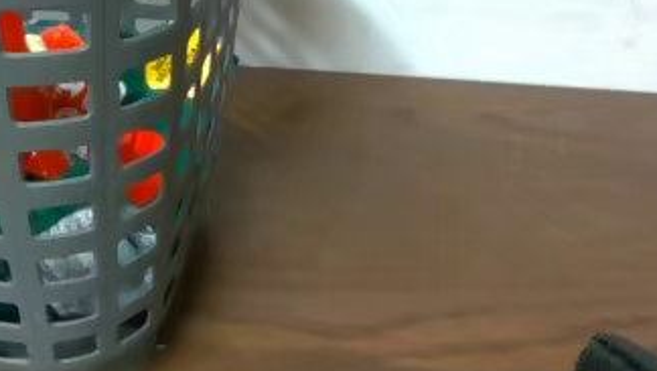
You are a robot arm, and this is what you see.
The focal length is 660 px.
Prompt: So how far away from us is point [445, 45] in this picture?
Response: Around 62.1 cm.

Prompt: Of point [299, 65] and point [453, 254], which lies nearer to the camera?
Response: Point [453, 254].

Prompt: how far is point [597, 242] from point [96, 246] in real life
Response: Around 32.9 cm.

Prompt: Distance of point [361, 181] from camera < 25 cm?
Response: Nope.

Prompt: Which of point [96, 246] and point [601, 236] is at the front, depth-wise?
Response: Point [96, 246].

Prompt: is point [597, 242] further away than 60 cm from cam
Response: Nope.

